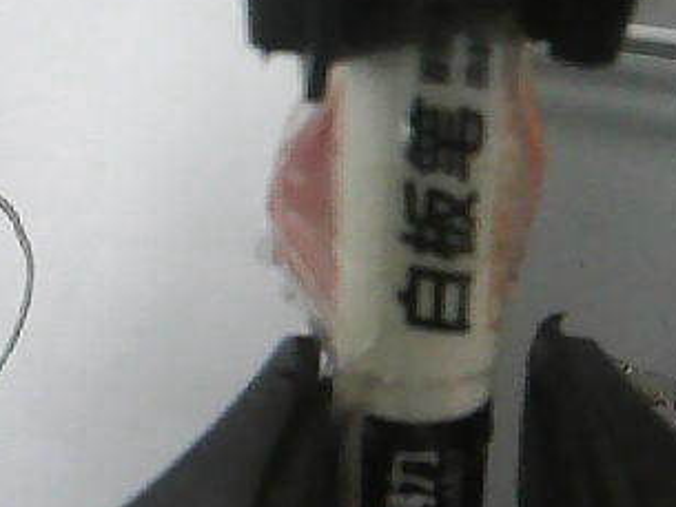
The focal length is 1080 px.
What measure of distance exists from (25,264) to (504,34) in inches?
11.20

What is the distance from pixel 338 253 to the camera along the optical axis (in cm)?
9.9

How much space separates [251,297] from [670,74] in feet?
3.193

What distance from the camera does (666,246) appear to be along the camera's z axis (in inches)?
45.93

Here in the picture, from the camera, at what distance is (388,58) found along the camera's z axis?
0.280ft

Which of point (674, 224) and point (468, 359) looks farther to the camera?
point (674, 224)

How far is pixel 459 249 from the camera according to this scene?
3.77 inches

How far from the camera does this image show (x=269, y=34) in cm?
8.6

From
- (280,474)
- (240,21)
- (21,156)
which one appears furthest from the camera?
(240,21)

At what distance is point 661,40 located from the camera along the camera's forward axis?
1217 mm

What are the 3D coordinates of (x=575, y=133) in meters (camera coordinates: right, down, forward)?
(0.276, -0.139, 1.244)

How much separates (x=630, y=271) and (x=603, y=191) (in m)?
0.101

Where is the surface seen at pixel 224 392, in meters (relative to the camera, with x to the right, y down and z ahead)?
(-0.040, 0.049, 0.399)

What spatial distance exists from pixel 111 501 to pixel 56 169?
10.8cm

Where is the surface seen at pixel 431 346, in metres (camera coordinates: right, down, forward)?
(0.009, 0.009, 0.100)

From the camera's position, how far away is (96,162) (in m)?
0.364

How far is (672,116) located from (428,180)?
3.965ft

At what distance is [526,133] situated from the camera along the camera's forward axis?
96 mm

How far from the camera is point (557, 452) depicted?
0.100m

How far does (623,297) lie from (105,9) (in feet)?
2.906

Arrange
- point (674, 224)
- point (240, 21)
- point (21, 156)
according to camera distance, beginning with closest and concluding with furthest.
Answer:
point (21, 156)
point (240, 21)
point (674, 224)

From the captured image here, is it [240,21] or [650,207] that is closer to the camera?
[240,21]

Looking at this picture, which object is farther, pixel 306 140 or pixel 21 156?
pixel 21 156
